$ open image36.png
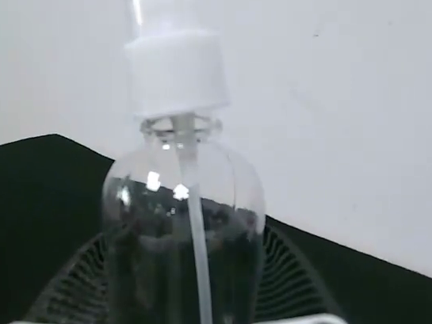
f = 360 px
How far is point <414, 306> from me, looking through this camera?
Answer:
approximately 22.1cm
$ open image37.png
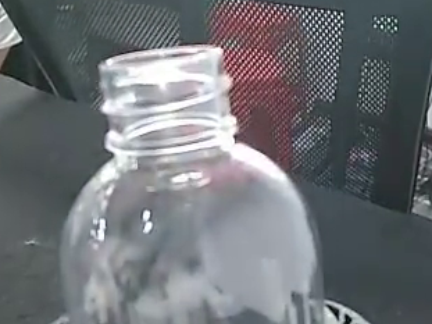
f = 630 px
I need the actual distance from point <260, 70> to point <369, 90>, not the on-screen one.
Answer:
approximately 9.9cm
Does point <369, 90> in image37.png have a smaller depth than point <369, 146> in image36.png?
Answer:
no
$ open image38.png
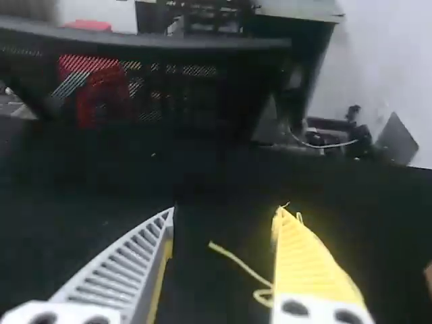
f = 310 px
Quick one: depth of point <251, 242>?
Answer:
approximately 38.6cm
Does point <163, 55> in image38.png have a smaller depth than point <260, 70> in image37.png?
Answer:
yes
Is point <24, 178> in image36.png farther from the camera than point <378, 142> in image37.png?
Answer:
no
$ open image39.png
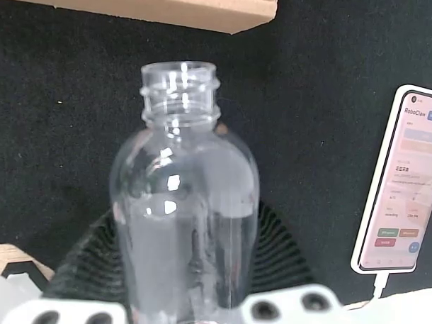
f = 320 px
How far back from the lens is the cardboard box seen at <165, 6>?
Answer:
approximately 14.3cm
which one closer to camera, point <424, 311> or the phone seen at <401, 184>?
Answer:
the phone seen at <401, 184>
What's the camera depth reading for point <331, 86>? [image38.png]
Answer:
approximately 178.8cm
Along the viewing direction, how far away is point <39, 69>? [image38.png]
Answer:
approximately 52.8cm
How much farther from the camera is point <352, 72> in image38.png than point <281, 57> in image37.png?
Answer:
108.8cm
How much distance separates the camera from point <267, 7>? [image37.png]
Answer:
approximately 52.1cm
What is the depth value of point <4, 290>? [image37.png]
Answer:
approximately 41.5cm
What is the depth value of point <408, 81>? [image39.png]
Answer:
approximately 25.0cm
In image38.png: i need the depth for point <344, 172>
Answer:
approximately 49.1cm
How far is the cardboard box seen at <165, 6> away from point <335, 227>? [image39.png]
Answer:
approximately 20.8cm
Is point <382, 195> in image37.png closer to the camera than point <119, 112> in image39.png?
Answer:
no
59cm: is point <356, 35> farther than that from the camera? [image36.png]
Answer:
no
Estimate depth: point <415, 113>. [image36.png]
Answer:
approximately 25.6cm
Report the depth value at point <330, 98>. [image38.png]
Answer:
approximately 181.6cm
